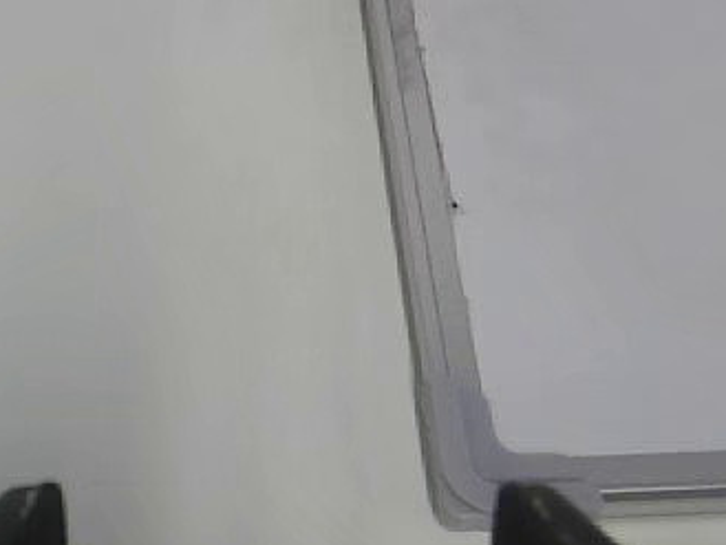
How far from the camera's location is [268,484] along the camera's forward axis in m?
0.348

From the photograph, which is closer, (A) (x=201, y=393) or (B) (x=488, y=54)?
(A) (x=201, y=393)

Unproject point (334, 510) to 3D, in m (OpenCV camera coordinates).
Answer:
(-0.009, 0.076, 0.346)

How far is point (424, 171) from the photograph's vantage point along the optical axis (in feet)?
1.355

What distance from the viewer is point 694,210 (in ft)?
1.348

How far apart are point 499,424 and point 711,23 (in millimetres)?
203

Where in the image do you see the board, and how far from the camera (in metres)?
(678,204), 0.412 metres

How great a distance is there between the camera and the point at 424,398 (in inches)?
14.39

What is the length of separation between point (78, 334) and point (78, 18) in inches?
5.99

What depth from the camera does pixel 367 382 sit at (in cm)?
37.0

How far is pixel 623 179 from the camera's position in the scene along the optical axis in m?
0.416

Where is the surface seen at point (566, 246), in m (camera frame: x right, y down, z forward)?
(0.072, -0.009, 0.400)

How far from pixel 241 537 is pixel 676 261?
0.181 metres

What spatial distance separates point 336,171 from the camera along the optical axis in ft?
1.366

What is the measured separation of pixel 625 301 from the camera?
0.389 metres

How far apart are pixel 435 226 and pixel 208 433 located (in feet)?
0.371
